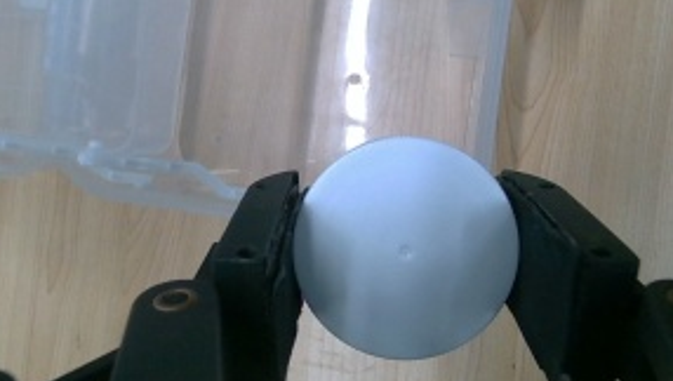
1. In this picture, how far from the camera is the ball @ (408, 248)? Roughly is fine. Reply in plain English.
The estimated depth of the ball @ (408, 248) from the camera is 8 cm.
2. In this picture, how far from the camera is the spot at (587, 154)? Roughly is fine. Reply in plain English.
The estimated depth of the spot at (587, 154) from the camera is 27 cm.
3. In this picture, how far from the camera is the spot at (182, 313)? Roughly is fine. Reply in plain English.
The estimated depth of the spot at (182, 313) from the camera is 7 cm.
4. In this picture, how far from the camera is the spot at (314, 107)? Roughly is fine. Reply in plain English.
The estimated depth of the spot at (314, 107) from the camera is 30 cm.
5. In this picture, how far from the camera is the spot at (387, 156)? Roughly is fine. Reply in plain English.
The estimated depth of the spot at (387, 156) from the camera is 9 cm.
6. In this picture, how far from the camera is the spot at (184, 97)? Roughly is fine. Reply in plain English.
The estimated depth of the spot at (184, 97) from the camera is 32 cm.
